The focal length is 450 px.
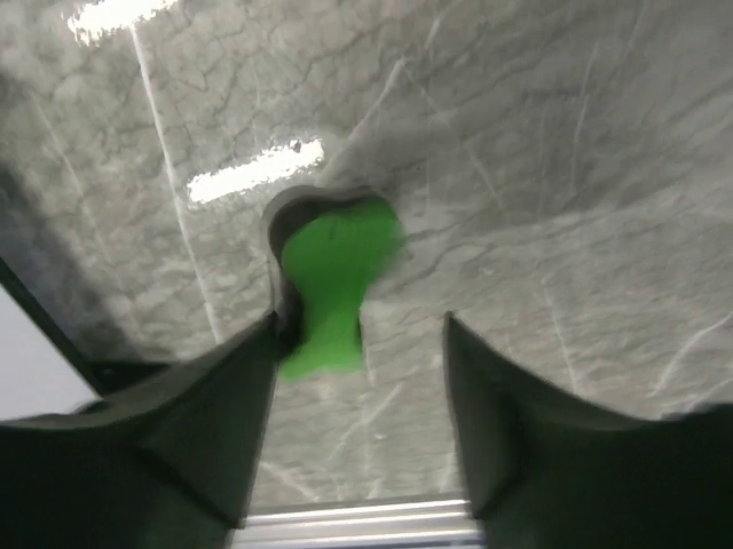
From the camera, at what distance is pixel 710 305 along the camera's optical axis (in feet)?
0.597

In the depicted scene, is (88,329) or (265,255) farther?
(88,329)

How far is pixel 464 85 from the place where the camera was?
138mm

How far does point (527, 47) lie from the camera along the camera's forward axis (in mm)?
130

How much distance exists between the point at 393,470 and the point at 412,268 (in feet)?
0.539

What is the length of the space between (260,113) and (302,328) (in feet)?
0.239

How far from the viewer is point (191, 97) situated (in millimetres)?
148

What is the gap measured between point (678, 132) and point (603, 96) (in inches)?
1.11

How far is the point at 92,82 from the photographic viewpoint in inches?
5.84

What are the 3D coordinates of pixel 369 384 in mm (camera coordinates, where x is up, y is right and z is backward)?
(-59, -3, -234)

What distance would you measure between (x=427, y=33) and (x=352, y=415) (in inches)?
7.72

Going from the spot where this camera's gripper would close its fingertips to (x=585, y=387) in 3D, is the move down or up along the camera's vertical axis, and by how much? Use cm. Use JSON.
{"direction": "down", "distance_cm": 3.8}

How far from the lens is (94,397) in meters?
0.225

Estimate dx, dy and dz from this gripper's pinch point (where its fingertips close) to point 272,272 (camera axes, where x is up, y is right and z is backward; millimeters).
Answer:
(18, -39, -43)

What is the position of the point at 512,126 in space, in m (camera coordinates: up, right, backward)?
(0.047, 0.044, -0.145)

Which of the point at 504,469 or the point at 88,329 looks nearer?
the point at 504,469

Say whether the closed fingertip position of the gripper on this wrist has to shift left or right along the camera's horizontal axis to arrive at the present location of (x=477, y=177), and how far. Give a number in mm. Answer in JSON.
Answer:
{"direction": "right", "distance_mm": 41}

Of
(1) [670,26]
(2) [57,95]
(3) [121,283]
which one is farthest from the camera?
(3) [121,283]

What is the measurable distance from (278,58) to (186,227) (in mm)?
80

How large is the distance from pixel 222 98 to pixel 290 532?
1.122 ft

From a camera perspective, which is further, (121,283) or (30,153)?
(121,283)

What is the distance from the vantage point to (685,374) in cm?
20.8

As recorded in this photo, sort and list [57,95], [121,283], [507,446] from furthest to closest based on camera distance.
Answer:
[121,283] → [57,95] → [507,446]

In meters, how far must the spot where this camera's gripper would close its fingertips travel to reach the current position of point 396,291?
0.046

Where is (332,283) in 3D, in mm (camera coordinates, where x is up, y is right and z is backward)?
(-3, -13, -136)

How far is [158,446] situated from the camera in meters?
0.063

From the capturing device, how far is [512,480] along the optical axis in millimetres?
63
